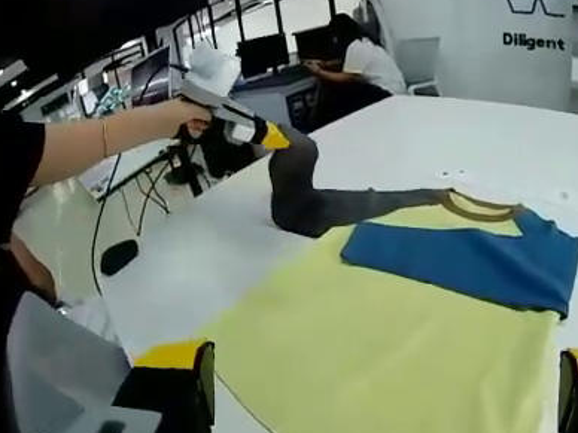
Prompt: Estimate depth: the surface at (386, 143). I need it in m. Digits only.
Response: 0.719

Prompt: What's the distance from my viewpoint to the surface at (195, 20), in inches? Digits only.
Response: 204.1

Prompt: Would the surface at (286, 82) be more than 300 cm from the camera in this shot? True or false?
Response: false

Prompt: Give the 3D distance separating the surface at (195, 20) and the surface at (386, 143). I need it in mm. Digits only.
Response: 6182

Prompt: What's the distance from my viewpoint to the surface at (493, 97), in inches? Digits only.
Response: 81.3

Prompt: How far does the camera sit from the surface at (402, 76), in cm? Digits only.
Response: 205.9

